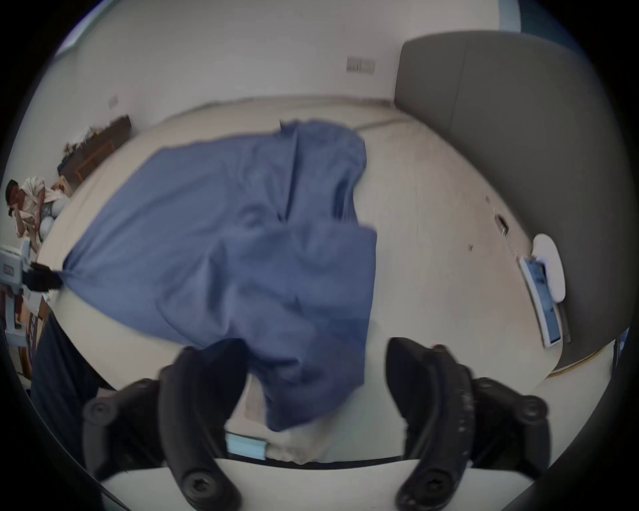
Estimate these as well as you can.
Taking depth into account, pixel (x=454, y=235) and pixel (x=278, y=179) are 28.7 cm apart.
The depth of pixel (x=454, y=235) is 24.3 cm.
Pixel (x=276, y=158) has a depth from the camera of 31.7 cm.
The straight-line distance between pixel (x=452, y=126) and pixel (x=472, y=249) is 53.7 cm.
Looking through the camera, pixel (x=189, y=127) is about 57.7 cm away.
From where the picture was taken, pixel (x=278, y=179) is about 27.7 cm away.
A string stretched from pixel (x=276, y=158) to pixel (x=189, y=127) would measure 68.4 cm.
